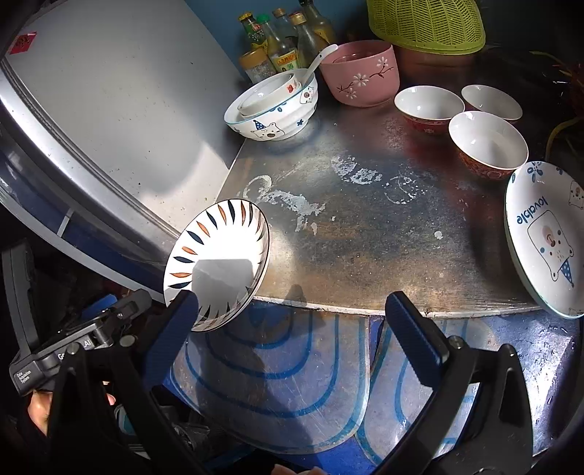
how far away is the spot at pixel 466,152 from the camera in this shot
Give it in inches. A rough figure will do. 7 inches
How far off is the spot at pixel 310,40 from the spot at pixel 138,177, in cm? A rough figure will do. 43 centimetres
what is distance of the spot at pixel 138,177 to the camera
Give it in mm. 322 millimetres
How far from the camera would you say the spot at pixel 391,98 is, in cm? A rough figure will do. 35 centimetres
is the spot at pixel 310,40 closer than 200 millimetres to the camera nope
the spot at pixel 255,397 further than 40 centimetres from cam nope
